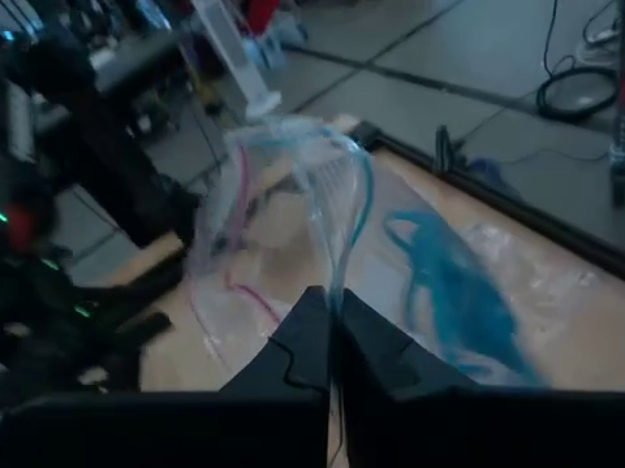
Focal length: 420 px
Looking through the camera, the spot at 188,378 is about 565mm away.
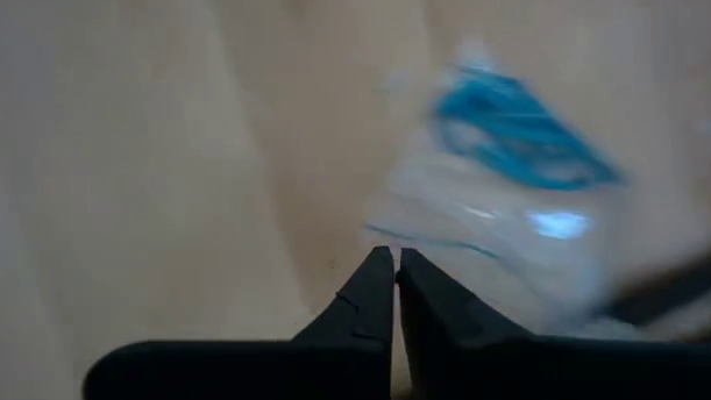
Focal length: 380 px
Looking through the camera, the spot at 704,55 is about 291mm away.
